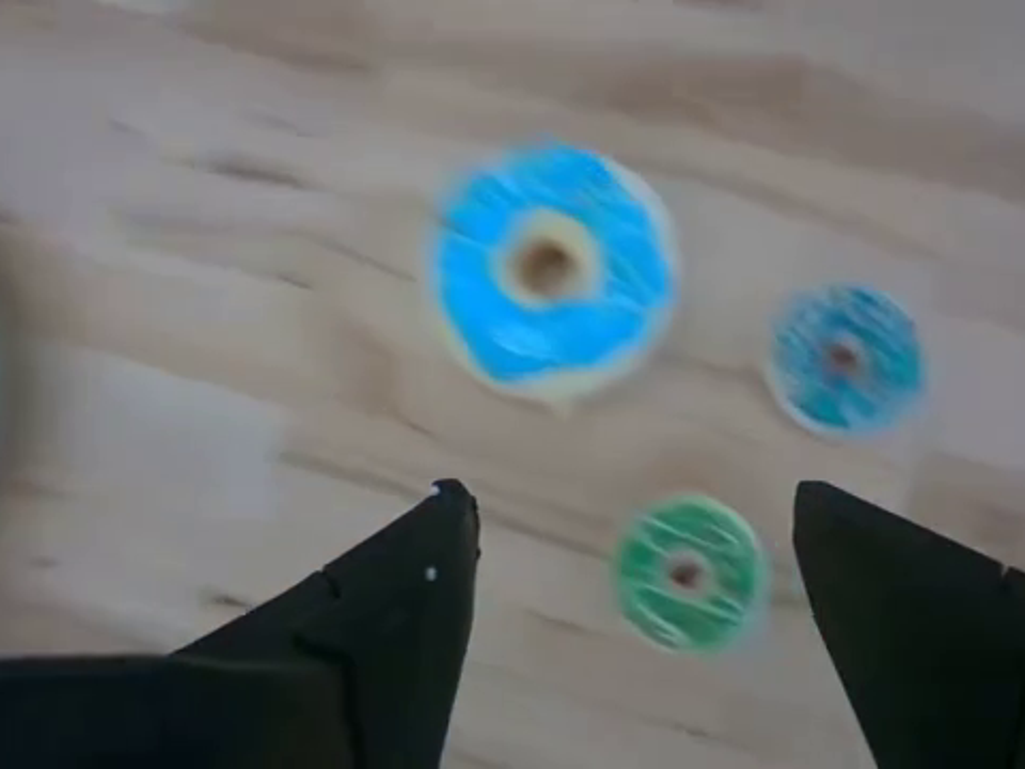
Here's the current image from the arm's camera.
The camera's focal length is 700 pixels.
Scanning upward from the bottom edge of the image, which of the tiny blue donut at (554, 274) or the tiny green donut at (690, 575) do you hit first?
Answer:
the tiny green donut
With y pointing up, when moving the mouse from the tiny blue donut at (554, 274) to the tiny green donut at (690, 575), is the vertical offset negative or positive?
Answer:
negative
